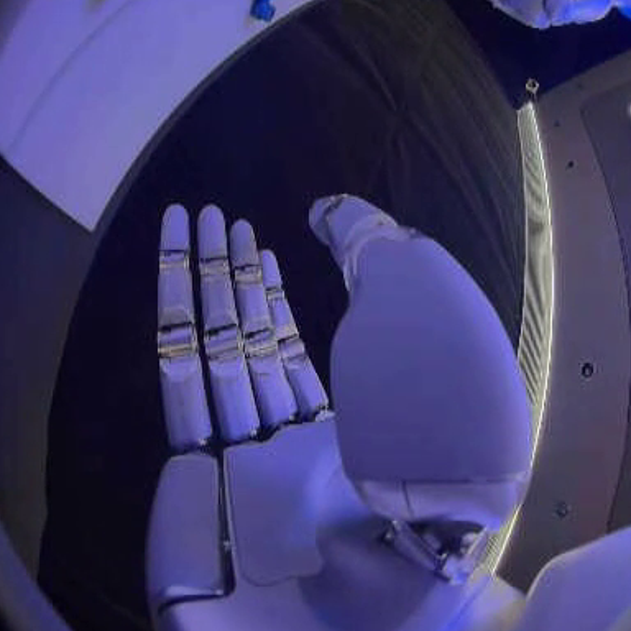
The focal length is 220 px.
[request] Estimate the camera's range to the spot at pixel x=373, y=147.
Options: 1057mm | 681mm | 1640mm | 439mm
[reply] 681mm
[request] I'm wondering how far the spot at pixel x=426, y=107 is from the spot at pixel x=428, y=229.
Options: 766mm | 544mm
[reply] 544mm
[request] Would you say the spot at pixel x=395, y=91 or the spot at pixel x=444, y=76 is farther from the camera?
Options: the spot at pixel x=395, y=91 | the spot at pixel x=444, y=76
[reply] the spot at pixel x=444, y=76
